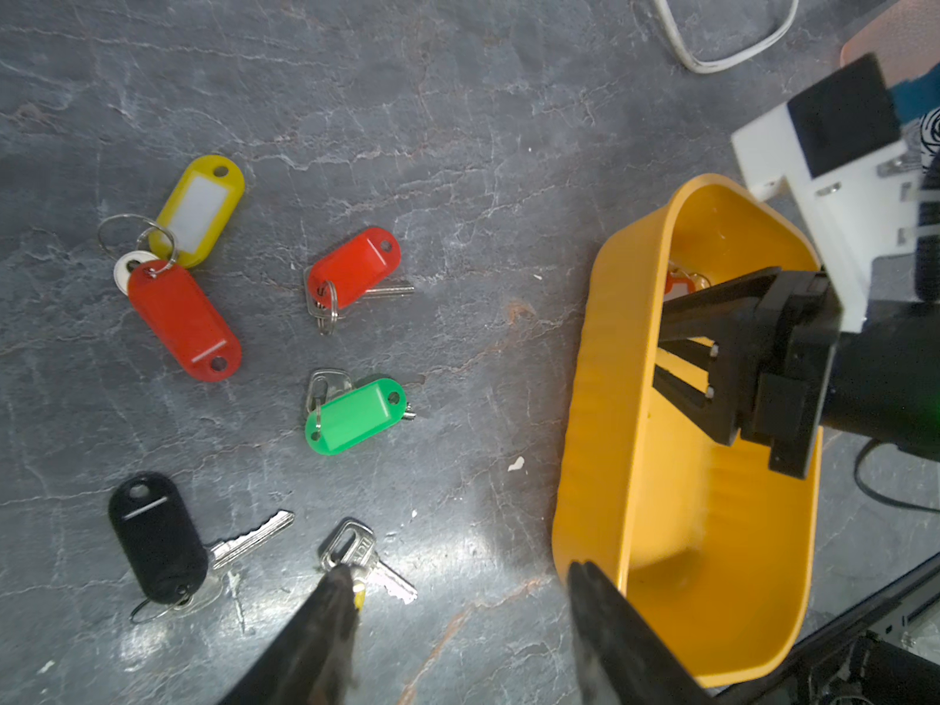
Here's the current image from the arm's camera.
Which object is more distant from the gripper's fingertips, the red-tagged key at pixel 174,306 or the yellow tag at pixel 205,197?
The yellow tag.
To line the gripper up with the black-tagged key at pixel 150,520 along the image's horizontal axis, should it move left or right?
Left.
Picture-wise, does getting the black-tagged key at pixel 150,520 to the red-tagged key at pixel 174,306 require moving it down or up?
Up.
